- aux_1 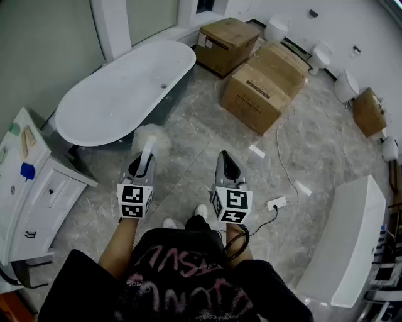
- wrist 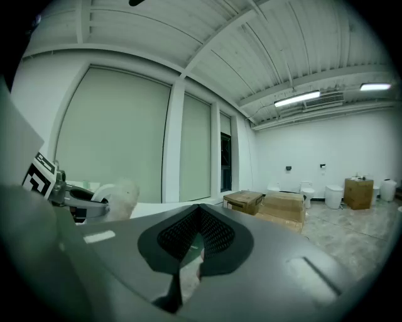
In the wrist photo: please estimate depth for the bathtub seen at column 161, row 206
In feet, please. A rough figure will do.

4 feet

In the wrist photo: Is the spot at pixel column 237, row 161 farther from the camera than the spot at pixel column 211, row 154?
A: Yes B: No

A: Yes

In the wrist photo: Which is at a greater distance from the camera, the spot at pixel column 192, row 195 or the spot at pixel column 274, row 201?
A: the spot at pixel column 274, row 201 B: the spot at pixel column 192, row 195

B: the spot at pixel column 192, row 195

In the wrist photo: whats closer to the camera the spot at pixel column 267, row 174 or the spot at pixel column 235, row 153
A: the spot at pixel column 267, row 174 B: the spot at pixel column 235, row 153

B: the spot at pixel column 235, row 153

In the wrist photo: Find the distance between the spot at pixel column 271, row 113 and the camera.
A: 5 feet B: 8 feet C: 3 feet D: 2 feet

B: 8 feet

